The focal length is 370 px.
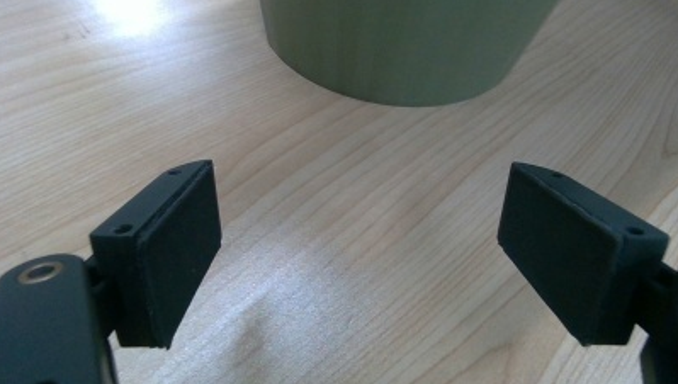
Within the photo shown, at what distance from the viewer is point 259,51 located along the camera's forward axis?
0.692 feet

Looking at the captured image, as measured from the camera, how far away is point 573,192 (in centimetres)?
8.4

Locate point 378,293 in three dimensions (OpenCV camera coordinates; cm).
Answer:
(1.5, 3.8, 13.8)

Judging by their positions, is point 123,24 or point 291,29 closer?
point 291,29

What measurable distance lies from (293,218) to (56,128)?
0.122m

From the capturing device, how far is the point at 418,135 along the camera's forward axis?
18.3 centimetres

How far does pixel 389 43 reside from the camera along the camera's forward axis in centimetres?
16.0

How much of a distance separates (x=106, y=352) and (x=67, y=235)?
117mm

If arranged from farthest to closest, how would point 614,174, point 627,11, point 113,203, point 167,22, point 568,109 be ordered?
point 627,11, point 167,22, point 568,109, point 614,174, point 113,203

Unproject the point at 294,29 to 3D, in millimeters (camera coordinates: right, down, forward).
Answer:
(-21, -78, 178)

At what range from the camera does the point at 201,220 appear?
0.296 feet

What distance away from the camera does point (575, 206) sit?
3.12 inches

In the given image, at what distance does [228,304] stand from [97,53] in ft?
0.539

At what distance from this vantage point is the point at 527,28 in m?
0.171

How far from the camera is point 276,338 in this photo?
127mm

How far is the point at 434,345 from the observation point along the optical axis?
129 millimetres

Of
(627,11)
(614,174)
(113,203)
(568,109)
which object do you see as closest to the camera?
(113,203)

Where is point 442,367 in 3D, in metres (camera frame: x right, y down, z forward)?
(0.035, 0.060, 0.125)

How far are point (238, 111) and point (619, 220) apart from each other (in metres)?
0.160

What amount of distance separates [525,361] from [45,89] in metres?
0.247

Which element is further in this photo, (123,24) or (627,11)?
(627,11)

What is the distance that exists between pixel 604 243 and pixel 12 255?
187 mm

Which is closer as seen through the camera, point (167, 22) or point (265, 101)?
point (265, 101)
